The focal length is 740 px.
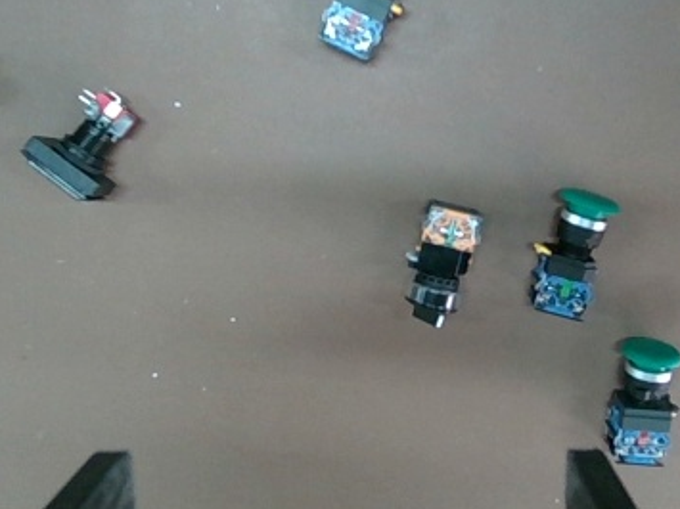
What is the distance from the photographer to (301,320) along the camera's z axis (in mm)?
502

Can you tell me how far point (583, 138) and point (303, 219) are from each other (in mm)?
187

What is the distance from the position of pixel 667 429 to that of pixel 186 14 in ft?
1.325

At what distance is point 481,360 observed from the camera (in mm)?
498

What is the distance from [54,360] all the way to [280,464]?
0.556ft

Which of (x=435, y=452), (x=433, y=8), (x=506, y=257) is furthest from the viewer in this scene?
(x=435, y=452)

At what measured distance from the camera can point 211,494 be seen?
53.8cm

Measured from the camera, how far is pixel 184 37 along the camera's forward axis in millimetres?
467

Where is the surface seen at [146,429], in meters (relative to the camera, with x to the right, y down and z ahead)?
(-0.132, 0.120, 0.531)

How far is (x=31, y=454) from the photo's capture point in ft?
1.780

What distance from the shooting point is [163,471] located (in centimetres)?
53.7

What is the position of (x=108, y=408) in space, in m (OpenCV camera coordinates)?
(-0.158, 0.105, 0.529)

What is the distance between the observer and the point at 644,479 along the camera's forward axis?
1.665ft

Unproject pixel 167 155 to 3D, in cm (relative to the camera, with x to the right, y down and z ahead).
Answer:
(-11.0, -6.4, 48.5)

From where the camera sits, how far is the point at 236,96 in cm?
47.2

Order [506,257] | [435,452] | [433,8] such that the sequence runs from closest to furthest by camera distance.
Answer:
[433,8] → [506,257] → [435,452]

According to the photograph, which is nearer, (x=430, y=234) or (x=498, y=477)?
(x=430, y=234)

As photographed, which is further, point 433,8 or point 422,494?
point 422,494

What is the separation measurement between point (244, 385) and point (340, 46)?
23.6cm

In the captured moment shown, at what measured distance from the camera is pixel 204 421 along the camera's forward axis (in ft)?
1.724

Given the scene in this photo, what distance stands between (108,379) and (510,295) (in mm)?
279

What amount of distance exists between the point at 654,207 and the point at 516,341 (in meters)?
0.126

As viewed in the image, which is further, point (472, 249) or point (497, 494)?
point (497, 494)
